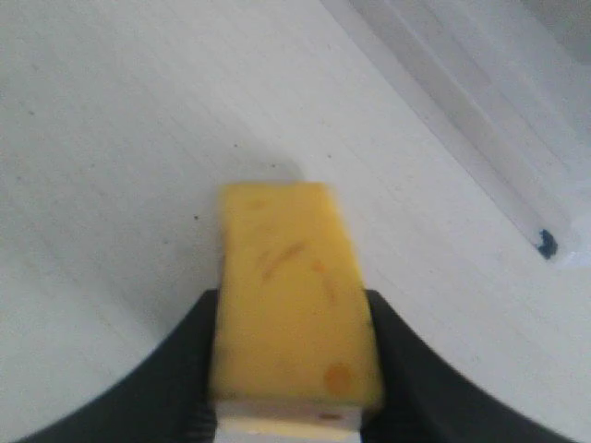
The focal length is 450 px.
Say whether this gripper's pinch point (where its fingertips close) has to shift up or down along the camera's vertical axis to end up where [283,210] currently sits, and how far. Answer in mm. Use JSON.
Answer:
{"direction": "up", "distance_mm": 30}

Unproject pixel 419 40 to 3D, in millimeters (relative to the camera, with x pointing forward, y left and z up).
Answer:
(160, -44, 56)

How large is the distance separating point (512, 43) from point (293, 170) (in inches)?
3.70

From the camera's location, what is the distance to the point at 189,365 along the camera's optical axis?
0.080 metres

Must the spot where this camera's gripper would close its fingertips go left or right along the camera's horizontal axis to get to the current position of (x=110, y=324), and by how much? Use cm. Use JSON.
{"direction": "left", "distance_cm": 4.8}

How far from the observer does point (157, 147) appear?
0.443ft

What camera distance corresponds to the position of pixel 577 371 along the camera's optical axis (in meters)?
0.144

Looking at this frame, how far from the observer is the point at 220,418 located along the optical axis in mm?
64

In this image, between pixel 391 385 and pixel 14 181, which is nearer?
pixel 391 385

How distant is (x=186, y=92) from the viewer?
0.140 metres

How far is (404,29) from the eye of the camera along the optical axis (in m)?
0.160

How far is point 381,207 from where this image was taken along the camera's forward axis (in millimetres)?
144

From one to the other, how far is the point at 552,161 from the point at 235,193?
0.112m

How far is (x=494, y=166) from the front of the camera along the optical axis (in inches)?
6.11

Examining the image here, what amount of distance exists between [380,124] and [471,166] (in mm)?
34

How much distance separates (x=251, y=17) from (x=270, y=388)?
0.117 m

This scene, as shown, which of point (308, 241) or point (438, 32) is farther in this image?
point (438, 32)

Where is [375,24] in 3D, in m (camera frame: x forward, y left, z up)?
(0.158, -0.028, 0.061)

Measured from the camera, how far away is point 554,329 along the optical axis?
146 millimetres

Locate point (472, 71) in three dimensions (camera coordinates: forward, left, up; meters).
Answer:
(0.161, -0.062, 0.046)

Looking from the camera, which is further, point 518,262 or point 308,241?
point 518,262

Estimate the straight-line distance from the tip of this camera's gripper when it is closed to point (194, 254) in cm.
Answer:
3.4

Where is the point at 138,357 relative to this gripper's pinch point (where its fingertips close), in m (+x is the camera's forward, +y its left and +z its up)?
(0.001, 0.041, -0.009)

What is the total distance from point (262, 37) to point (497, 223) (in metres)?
0.098

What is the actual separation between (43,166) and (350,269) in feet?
0.294
